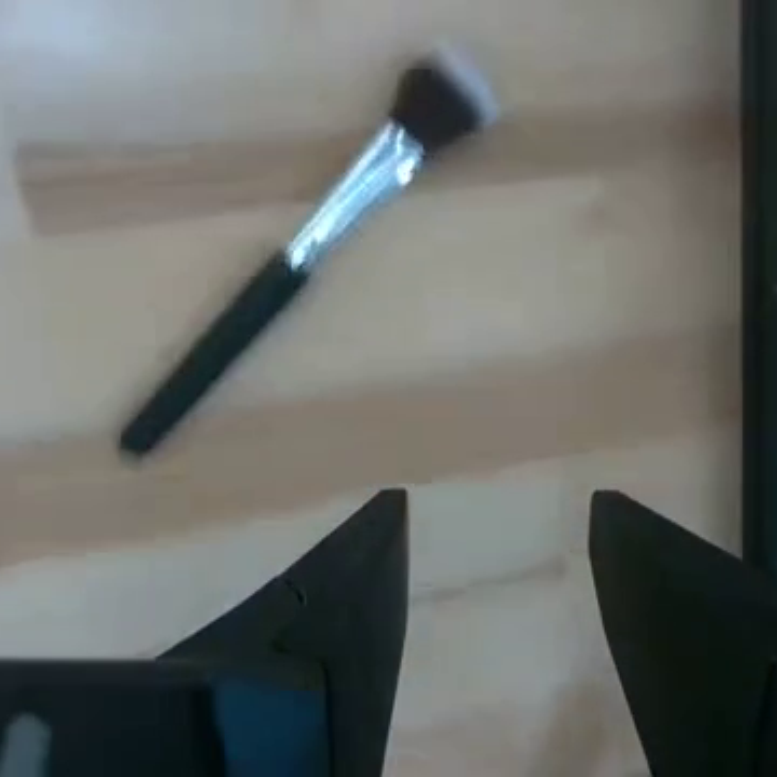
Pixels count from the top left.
Question: What is the distance between the camera and the black-handled brush at pixel column 443, row 111? I need it in cm. Number only.
Answer: 19.5

Question: Check the distance from my fingertips to the silver ferrule at pixel column 385, row 165. I need it in cm. Number only.
Answer: 12.1

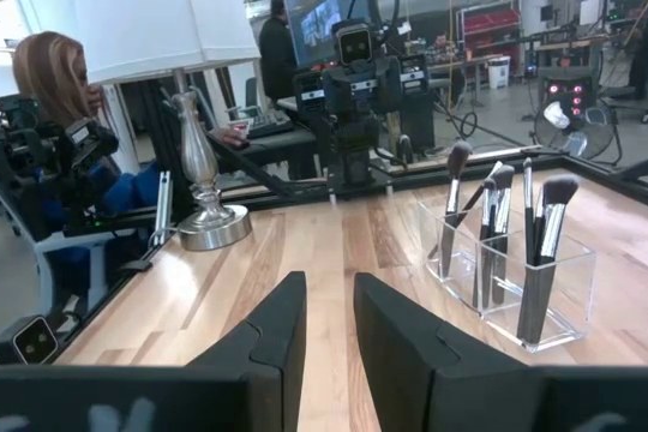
Question: What is the distance between the camera and the silver ferrule at pixel column 557, row 209? I need it in cm. Number only.
Answer: 31.5

Question: Check the distance from my fingertips to the holder at pixel column 540, row 317. I need it in cm. Number only.
Answer: 28.1

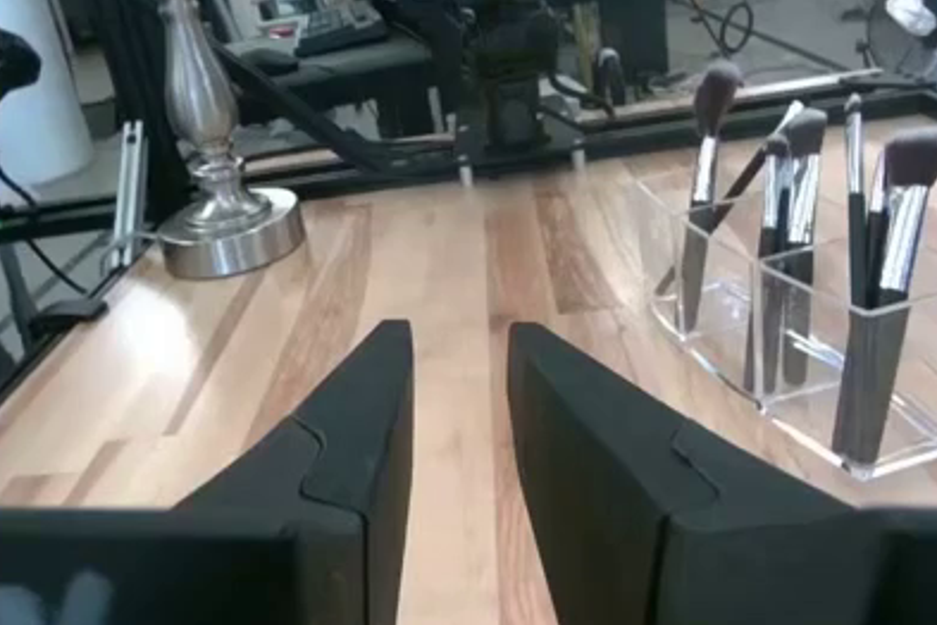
Question: What is the distance between the camera and the silver ferrule at pixel column 911, row 196? I need it in cm. Number only.
Answer: 31.7

